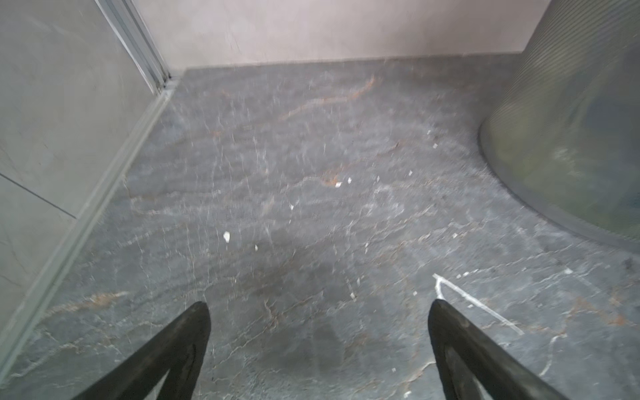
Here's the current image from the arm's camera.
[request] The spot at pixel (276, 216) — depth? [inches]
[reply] It's roughly 9.4 inches from the lens.
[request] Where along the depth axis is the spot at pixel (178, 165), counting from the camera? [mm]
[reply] 284 millimeters.
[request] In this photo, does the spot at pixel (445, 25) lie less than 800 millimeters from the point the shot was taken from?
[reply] yes
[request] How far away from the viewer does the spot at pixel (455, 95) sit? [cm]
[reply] Around 34.5 centimeters.
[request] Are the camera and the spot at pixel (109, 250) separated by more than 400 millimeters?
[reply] no
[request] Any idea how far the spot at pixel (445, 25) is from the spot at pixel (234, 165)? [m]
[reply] Around 0.433 meters.
